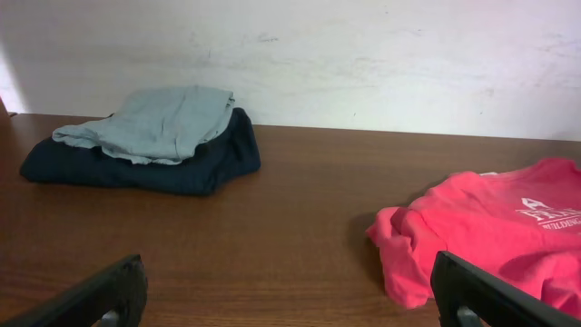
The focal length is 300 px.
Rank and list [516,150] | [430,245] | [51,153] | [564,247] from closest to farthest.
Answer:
[430,245]
[564,247]
[51,153]
[516,150]

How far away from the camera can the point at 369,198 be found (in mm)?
421

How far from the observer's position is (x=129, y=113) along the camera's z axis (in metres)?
0.435

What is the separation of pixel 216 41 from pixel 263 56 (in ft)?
0.299

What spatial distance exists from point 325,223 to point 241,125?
26.5 cm

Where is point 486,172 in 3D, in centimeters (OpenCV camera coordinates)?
(33.7, 1.4, 50.4)

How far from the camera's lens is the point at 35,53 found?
561 millimetres

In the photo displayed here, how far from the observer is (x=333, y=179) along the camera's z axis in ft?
1.507

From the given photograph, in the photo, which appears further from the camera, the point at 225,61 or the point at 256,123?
the point at 256,123

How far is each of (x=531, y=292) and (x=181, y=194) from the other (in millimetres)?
405

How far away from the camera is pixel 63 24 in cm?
53.4

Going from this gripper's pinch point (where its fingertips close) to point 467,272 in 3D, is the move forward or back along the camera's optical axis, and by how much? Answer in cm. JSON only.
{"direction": "back", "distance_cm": 1.8}

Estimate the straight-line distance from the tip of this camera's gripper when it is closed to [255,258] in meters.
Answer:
0.233

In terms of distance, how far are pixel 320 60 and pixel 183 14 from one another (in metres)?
0.260

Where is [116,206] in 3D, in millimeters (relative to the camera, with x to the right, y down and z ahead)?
(-223, 55, 375)

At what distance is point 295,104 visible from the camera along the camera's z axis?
60.7 cm

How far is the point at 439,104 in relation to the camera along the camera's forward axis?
0.604 m

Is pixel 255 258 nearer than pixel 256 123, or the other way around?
pixel 255 258

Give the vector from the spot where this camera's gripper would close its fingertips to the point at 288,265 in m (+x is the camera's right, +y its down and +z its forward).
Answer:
(-0.002, 0.073, 0.214)

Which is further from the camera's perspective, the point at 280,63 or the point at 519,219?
the point at 280,63

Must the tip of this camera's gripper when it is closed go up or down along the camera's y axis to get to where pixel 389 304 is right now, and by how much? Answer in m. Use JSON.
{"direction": "down", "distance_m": 0.099}

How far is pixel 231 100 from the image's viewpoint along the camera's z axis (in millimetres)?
526

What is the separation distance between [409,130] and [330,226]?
0.370 meters

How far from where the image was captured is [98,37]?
1.789ft

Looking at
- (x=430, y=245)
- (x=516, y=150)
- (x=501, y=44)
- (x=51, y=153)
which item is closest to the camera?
(x=430, y=245)

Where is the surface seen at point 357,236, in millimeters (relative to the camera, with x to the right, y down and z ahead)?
(79, 87, 351)

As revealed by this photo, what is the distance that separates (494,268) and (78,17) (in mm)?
742
